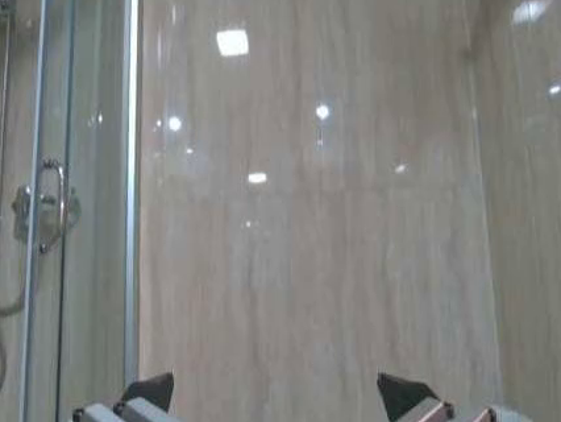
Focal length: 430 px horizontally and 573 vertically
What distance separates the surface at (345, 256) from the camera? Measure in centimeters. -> 135.4 centimeters
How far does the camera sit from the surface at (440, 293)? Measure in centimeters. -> 132.8 centimeters
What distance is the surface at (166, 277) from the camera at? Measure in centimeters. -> 134.4 centimeters
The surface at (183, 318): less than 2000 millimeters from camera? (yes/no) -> Yes
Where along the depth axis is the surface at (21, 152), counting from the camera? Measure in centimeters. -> 142.6 centimeters
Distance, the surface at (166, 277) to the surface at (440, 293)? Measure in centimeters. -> 85.2 centimeters
